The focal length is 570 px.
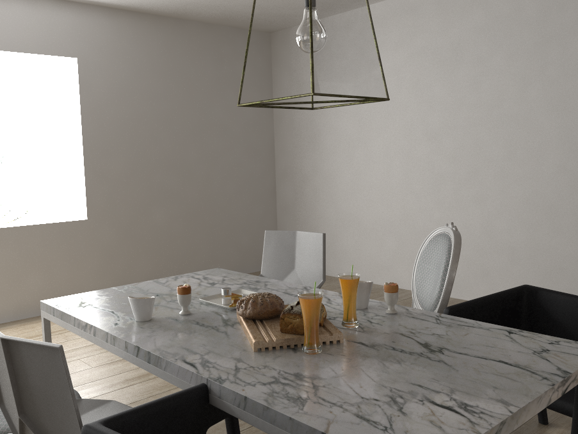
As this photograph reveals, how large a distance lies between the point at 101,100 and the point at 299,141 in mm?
1903

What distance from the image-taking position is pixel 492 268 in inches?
164

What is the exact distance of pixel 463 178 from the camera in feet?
14.0

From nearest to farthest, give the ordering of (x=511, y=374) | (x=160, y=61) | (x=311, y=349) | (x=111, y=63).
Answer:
(x=511, y=374), (x=311, y=349), (x=111, y=63), (x=160, y=61)

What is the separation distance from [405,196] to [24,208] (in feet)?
10.1

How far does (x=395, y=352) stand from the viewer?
1.55m

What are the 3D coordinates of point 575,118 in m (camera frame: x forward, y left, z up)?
(3.64, -1.83, 0.63)

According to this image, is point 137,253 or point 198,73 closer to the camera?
point 137,253

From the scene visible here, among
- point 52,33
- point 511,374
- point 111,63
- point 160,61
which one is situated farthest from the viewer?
point 160,61

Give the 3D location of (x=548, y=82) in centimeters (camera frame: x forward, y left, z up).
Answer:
(375, -170, 88)

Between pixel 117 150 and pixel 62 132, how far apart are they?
526mm

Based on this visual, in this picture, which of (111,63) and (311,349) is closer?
(311,349)

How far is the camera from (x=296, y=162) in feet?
18.2

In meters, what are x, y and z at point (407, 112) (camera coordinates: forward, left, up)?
(4.56, -0.95, 0.84)

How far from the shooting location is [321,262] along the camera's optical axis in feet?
9.25

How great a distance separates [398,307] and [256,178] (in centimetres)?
377

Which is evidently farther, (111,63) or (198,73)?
(198,73)

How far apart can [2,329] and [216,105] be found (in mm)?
2608

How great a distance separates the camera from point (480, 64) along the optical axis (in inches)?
161

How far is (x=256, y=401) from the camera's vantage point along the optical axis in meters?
1.26

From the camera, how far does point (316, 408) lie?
1.22 meters

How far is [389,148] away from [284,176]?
4.35 feet

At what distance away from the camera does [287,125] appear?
5603mm
